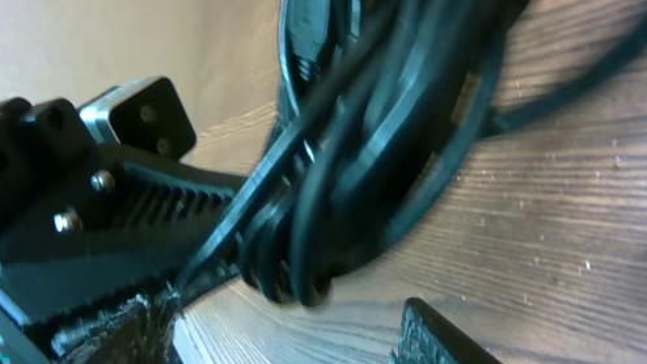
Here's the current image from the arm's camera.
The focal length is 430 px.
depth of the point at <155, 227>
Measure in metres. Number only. 0.117
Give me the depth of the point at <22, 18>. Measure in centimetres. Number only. 72.3
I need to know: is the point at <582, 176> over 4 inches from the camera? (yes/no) Yes
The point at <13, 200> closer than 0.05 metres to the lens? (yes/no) No
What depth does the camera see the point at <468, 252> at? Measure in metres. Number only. 0.238
